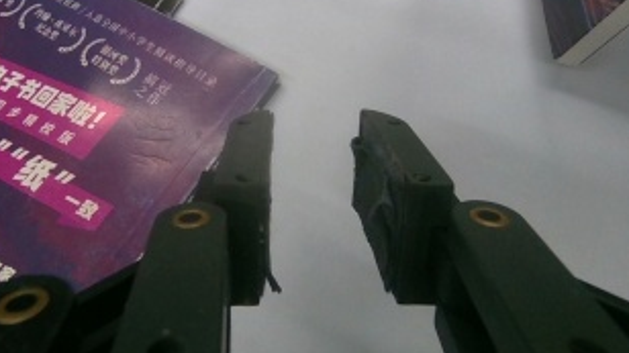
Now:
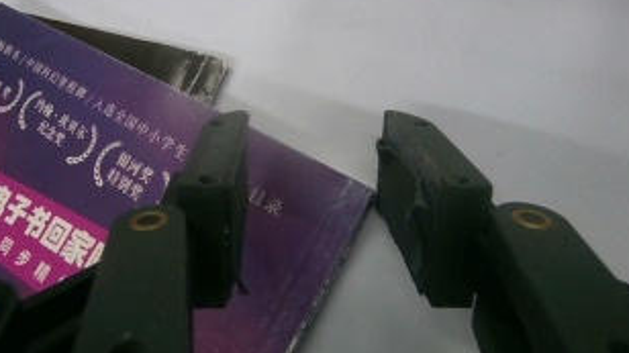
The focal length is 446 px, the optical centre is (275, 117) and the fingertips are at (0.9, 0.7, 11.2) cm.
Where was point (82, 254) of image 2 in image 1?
[66, 107]
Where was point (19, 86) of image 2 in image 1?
out of view
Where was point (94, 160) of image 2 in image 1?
[82, 49]
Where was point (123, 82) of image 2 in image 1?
[110, 1]
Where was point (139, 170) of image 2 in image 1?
[117, 56]
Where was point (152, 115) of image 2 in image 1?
[130, 23]
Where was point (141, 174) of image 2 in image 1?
[119, 59]
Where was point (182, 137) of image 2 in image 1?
[151, 37]
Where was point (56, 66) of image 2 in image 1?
out of view
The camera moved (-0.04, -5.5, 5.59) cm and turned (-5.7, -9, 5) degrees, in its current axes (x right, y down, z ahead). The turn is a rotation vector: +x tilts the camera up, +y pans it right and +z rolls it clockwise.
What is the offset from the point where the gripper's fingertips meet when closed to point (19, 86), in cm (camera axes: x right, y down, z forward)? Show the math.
In image 1: out of view, so can't triangulate
Depth ≈ 15.5 cm
Right of the camera = (x - centre x) * depth / focal length = (19 - 275) * 15.5 / 446 = -8.9 cm
Down from the camera = (y - centre y) * depth / focal length = (86 - 117) * 15.5 / 446 = -1.1 cm
From the fingertips = (right, down, depth) - fingertips = (-8.9, -1.1, 15.5) - (0.9, 0.7, 11.2) = (-9.8, -1.8, 4.3) cm
Would closing now pinch that exact spot? no
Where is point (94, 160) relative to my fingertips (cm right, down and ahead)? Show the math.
In image 1: (82, 49)
Lens distortion: small
With the camera's turn undone = (82, 49) rotated by (5.7, 9, -5) degrees = (151, 21)
Disparity in y = 21 - 160 = -139 px
Pixels from centre = 21 - 117 = -96 px
Depth = (focal length * move down - pixels from centre * move ahead) / disparity = (446 * (-5.5) - (-96) * 5.59) / (-139) = (-2453 - (-536.64)) / (-139) = -1916.36 / (-139) = 13.8 cm
Right of the camera = (x - centre x) * depth / focal length = (94 - 275) * 13.8 / 446 = -5.6 cm
Down from the camera = (y - centre y) * depth / focal length = (160 - 117) * 13.8 / 446 = 1.3 cm
From the fingertips = (right, down, depth) - fingertips = (-5.6, 1.3, 13.8) - (0.9, 0.7, 11.2) = (-6.5, 0.6, 2.6) cm
Would closing now pinch that exact spot? no
